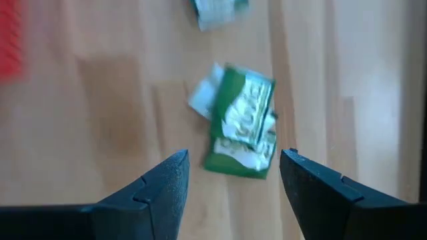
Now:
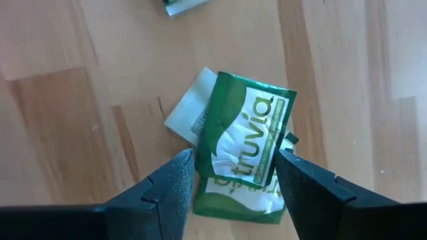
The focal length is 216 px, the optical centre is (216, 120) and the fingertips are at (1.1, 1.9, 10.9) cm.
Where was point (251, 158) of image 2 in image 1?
[248, 125]
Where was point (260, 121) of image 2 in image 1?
[254, 99]
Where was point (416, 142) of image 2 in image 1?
[354, 129]
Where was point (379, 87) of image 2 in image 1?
[332, 86]
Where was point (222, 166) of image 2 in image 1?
[229, 129]
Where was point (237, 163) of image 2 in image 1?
[238, 128]
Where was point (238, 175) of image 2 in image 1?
[239, 136]
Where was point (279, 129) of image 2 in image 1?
[265, 105]
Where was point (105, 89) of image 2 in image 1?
[147, 73]
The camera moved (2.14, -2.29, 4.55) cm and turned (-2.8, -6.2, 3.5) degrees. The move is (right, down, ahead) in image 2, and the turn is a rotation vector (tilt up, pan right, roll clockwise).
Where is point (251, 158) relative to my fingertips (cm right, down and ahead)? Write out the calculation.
Match in image 1: (248, 125)
Lens distortion: small
Without the rotation = (248, 125) rotated by (2.8, 6.2, -3.5) degrees = (272, 112)
Shift in y = 112 − 158 = -46 px
Pixels from centre = 112 − 120 = -8 px
Depth = (focal length × move down − pixels from centre × move ahead) ÷ shift = (216 × (-2.29) − (-8) × 4.55) ÷ (-46) = (-494.64 − (-36.4)) ÷ (-46) = -458.24 ÷ (-46) = 10.0 cm
Right of the camera = (x − centre x) × depth ÷ focal length = (251 − 216) × 10.0 ÷ 216 = 1.6 cm
Down from the camera = (y − centre y) × depth ÷ focal length = (158 − 120) × 10.0 ÷ 216 = 1.8 cm
From the fingertips = (right, down, depth) − fingertips = (1.6, 1.8, 10.0) − (1.1, 1.9, 10.9) = (0.5, -0.1, -0.9) cm
Would closing now pinch that exact spot? yes
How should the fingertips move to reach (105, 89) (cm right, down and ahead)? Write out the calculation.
Match in image 1: (147, 73)
Lens distortion: small
Without the rotation = (147, 73) rotated by (2.8, 6.2, -3.5) degrees = (168, 67)
Shift in x = 168 − 105 = 63 px
Pixels from centre = 168 − 216 = -48 px
Depth = (focal length × move right − pixels from centre × move ahead) ÷ shift = (216 × 2.14 − (-48) × 4.55) ÷ 63 = (462.24 − (-218.4)) ÷ 63 = 680.64 ÷ 63 = 10.8 cm
Right of the camera = (x − centre x) × depth ÷ focal length = (105 − 216) × 10.8 ÷ 216 = -5.6 cm
Down from the camera = (y − centre y) × depth ÷ focal length = (89 − 120) × 10.8 ÷ 216 = -1.6 cm
From the fingertips = (right, down, depth) − fingertips = (-5.6, -1.6, 10.8) − (1.1, 1.9, 10.9) = (-6.7, -3.5, -0.1) cm
Would closing now pinch that exact spot? no
